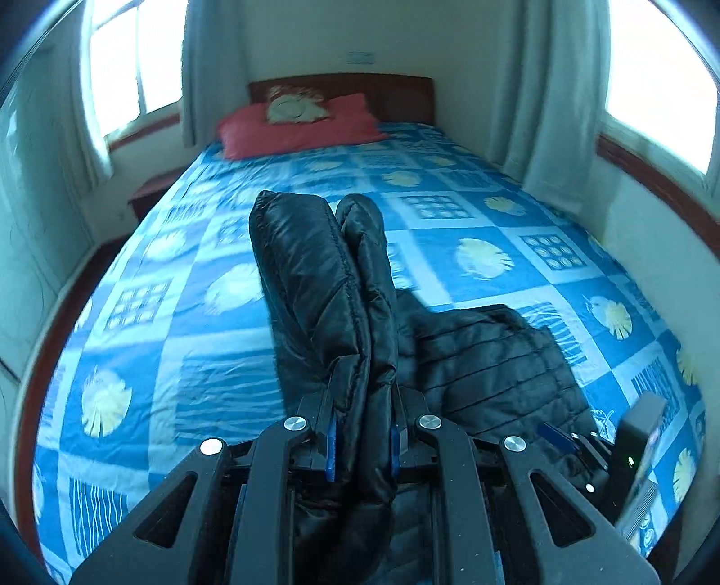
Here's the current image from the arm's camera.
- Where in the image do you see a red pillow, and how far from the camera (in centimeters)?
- (297, 126), 113 cm
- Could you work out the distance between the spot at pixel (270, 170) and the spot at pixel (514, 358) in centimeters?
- 101 cm.
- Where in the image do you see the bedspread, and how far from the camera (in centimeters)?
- (472, 216), 68 cm
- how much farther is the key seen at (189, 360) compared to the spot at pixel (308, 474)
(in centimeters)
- No key in this image.
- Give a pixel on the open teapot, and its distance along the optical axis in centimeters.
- No open teapot in view.
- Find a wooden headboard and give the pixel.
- (396, 89)
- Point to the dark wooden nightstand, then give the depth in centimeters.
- (152, 191), 117 cm
